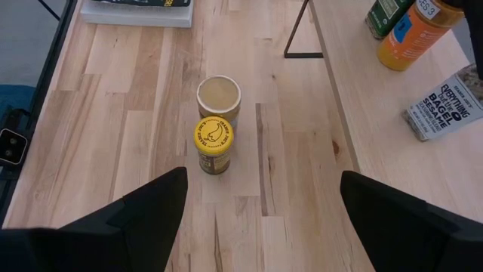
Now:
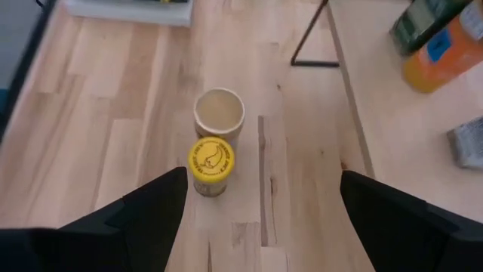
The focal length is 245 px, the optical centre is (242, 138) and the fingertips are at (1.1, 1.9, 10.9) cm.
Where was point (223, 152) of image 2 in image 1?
[223, 128]
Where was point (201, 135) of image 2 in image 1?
[203, 116]
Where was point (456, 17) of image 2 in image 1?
[414, 2]
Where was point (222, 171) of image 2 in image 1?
[223, 144]
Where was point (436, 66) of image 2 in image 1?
[402, 46]
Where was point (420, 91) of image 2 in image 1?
[394, 69]
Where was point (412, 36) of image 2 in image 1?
[383, 22]
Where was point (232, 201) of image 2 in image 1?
[234, 178]
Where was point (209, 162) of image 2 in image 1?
[211, 136]
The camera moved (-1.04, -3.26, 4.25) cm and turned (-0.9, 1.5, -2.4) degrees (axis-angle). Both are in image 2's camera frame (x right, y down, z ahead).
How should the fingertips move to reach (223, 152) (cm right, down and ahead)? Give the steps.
Match in image 1: (223, 128)
Lens distortion: small
With the camera's turn undone = (223, 128) rotated by (0.9, -1.5, 2.4) degrees = (217, 123)
Shift in y = 123 − 152 = -29 px
Pixels from centre = 123 − 138 = -15 px
Depth = (focal length × move down − pixels from centre × move ahead) / shift = (245 × (-3.26) − (-15) × 4.25) / (-29) = (-798.7 − (-63.75)) / (-29) = -734.95 / (-29) = 25.3 cm
Right of the camera = (x − centre x) × depth / focal length = (223 − 242) × 25.3 / 245 = -2.0 cm
Down from the camera = (y − centre y) × depth / focal length = (152 − 138) × 25.3 / 245 = 1.4 cm
From the fingertips = (right, down, depth) − fingertips = (-2.0, 1.4, 25.3) − (1.1, 1.9, 10.9) = (-3.1, -0.5, 14.4) cm
Between the fingers? no
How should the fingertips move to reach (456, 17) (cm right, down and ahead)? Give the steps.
Match in image 1: (414, 2)
Lens distortion: small
With the camera's turn undone = (414, 2) rotated by (0.9, -1.5, 2.4) degrees = (412, 7)
Shift in x = 412 − 456 = -44 px
Pixels from centre = 412 − 242 = 170 px
Depth = (focal length × move right − pixels from centre × move ahead) / shift = (245 × (-1.04) − 170 × 4.25) / (-44) = (-254.8 − 722.5) / (-44) = -977.3 / (-44) = 22.2 cm
Right of the camera ≈ 19.5 cm
Down from the camera ≈ -11.1 cm
From the fingertips = (right, down, depth) − fingertips = (19.5, -11.1, 22.2) − (1.1, 1.9, 10.9) = (18.4, -13.0, 11.3) cm
Between the fingers? no
